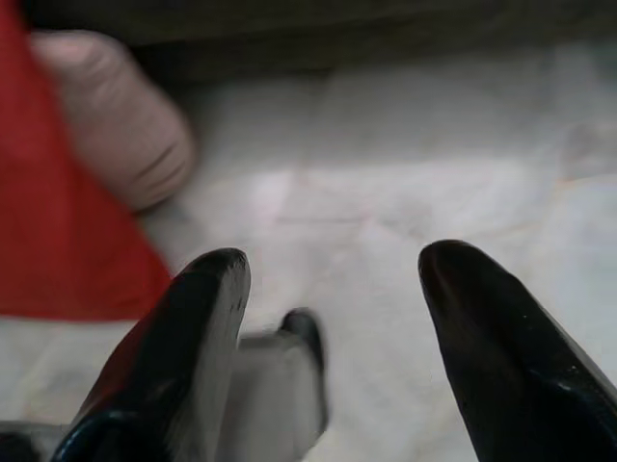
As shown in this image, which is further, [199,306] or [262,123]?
[262,123]

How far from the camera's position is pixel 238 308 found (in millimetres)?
93

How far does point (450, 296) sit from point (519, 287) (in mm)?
15

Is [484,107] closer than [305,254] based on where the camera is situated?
No

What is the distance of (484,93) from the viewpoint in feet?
2.523

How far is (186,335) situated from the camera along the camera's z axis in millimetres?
62

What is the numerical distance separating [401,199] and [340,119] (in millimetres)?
223

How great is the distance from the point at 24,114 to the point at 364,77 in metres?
0.623

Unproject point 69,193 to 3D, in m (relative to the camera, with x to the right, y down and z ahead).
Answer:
(-0.248, -0.033, 0.405)

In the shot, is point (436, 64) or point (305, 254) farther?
point (436, 64)

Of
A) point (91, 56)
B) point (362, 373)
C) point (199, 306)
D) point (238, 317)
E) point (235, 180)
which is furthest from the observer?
point (235, 180)

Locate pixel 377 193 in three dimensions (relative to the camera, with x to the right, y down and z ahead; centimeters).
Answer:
(11.6, -5.3, 64.9)

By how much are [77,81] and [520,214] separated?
62.0 centimetres

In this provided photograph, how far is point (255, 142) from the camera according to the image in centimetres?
77.6

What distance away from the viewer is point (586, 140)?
0.655 metres

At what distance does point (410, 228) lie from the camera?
621mm

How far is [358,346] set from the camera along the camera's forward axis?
1.957ft

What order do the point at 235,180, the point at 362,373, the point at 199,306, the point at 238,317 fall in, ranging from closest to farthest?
the point at 199,306
the point at 238,317
the point at 362,373
the point at 235,180

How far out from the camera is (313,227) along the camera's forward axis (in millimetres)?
644

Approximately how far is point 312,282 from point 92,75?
1.315 feet

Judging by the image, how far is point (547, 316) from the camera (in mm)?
66

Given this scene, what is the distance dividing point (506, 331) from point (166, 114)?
545mm

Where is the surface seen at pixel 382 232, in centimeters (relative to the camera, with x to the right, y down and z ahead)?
(11.9, 1.1, 62.3)
